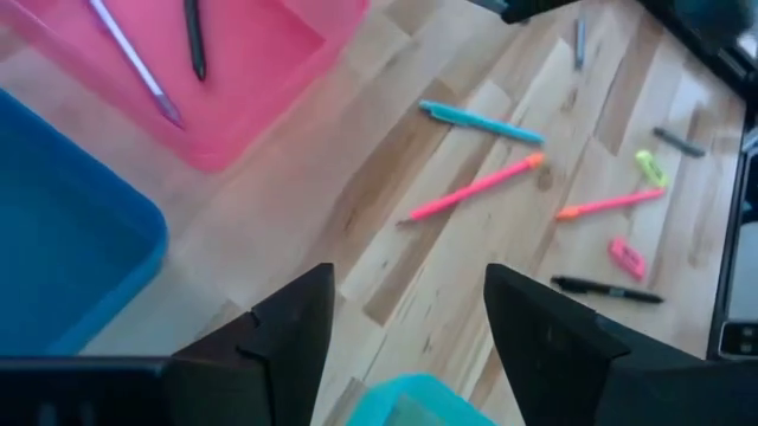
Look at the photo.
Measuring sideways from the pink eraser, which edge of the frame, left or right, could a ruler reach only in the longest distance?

left

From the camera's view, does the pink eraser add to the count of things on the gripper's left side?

no

